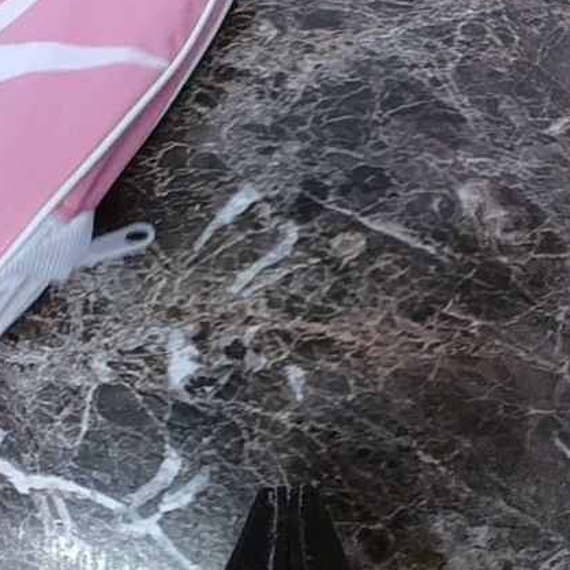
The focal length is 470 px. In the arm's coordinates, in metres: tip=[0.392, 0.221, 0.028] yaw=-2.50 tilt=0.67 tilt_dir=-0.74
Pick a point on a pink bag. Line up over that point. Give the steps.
Pink bag: pixel (18, 82)
Where the gripper would land: (297, 487)
Gap right in the image ≈ -0.097 m
Gap up in the image ≈ 0.125 m
Image right, in the arm's axes = (cos(yaw), sin(yaw)) = (cos(-2.50), sin(-2.50)) = (-0.801, -0.598)
Image up, in the arm's axes = (-sin(yaw), cos(yaw)) = (0.598, -0.801)
Move = gap right · image right + gap up · image up = -0.097 · (-0.801, -0.598) + 0.125 · (0.598, -0.801) = (0.152, -0.042) m
Goal = tip + move = (0.392, 0.221) + (0.152, -0.042) = (0.544, 0.179) m
Distance to move = √(0.152² + (-0.042)²) = 0.158 m
Lined up to begin with (within 0.02 m)? 0.158 ≥ 0.02, so no
